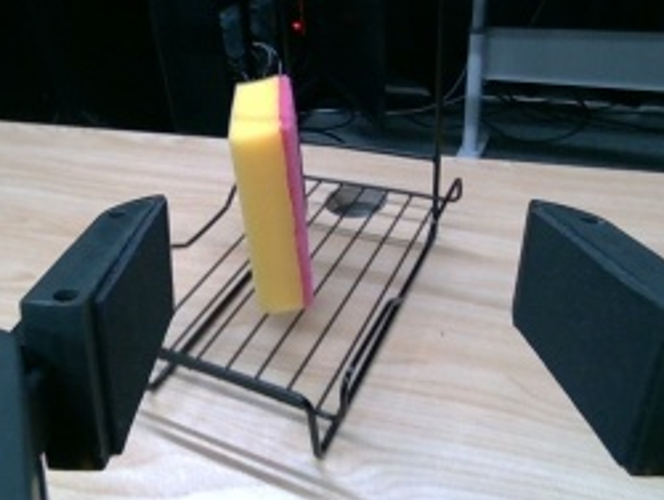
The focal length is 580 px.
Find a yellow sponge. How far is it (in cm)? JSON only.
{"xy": [269, 200], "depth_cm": 27.6}
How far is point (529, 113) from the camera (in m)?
1.965
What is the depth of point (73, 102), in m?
1.547
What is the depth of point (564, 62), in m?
1.530
